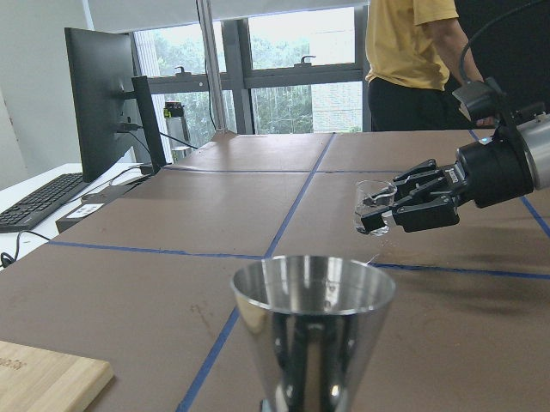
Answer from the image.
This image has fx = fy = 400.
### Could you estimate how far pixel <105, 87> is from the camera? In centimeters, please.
95.9 centimeters

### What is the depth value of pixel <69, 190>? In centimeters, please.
121.6 centimeters

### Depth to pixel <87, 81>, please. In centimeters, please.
84.9 centimeters

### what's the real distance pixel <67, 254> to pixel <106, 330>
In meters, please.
0.243 meters

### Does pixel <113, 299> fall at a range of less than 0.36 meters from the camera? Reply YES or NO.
NO

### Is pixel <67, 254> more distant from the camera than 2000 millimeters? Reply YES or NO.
NO

